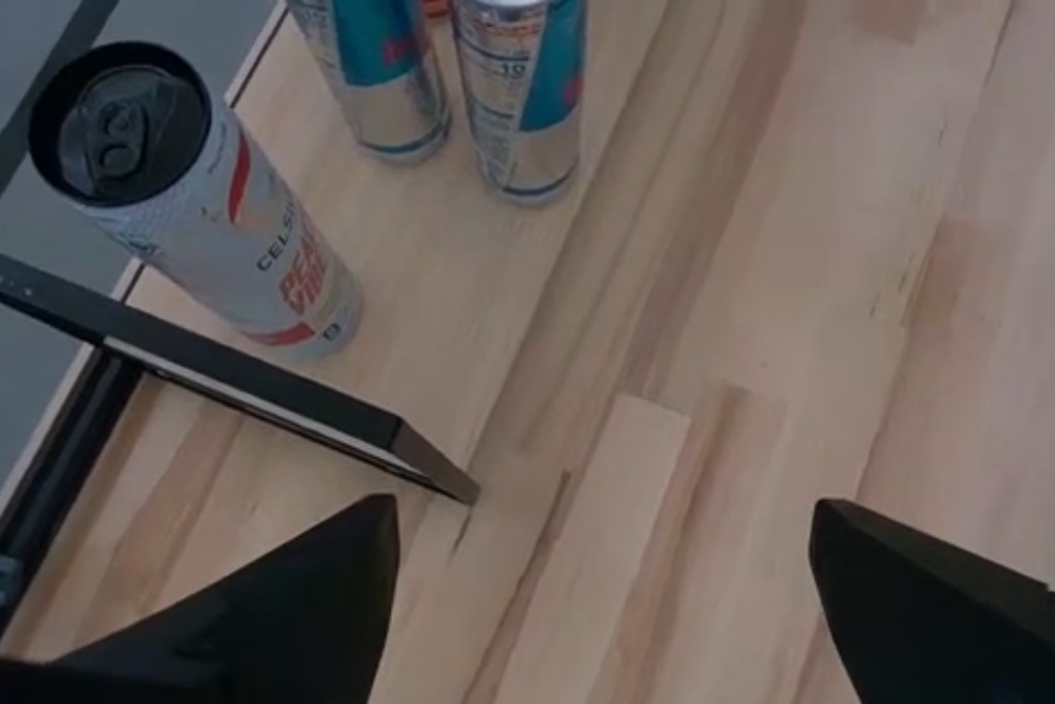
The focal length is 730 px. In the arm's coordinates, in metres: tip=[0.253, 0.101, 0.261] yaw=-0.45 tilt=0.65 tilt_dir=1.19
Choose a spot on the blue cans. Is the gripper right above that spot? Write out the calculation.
Blue cans: at (523, 95)
Where the gripper would land: (609, 609)
Offset right in the image ≈ -0.031 m
Offset up in the image ≈ 0.187 m
Image right, in the arm's axes = (cos(yaw), sin(yaw)) = (cos(-0.45), sin(-0.45)) = (0.900, -0.435)
Image up, in the arm's axes = (-sin(yaw), cos(yaw)) = (0.435, 0.900)
Move = offset right · image right + offset up · image up = -0.031 · (0.900, -0.435) + 0.187 · (0.435, 0.900) = (0.053, 0.182) m
New position = tip + move = (0.253, 0.101) + (0.053, 0.182) = (0.306, 0.283) m
Distance to move = √(0.053² + 0.182²) = 0.190 m
Lined up (within 0.02 m)? 0.190 ≥ 0.02, so no
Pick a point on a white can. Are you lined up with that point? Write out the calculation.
White can: at (205, 190)
Where the gripper would land: (609, 609)
Offset right in the image ≈ -0.121 m
Offset up in the image ≈ 0.114 m
Image right, in the arm's axes = (cos(yaw), sin(yaw)) = (cos(-0.45), sin(-0.45)) = (0.900, -0.435)
Image up, in the arm's axes = (-sin(yaw), cos(yaw)) = (0.435, 0.900)
Move = offset right · image right + offset up · image up = -0.121 · (0.900, -0.435) + 0.114 · (0.435, 0.900) = (-0.059, 0.155) m
New position = tip + move = (0.253, 0.101) + (-0.059, 0.155) = (0.194, 0.256) m
Distance to move = √((-0.059)² + 0.155²) = 0.166 m
Lined up (within 0.02 m)? 0.166 ≥ 0.02, so no
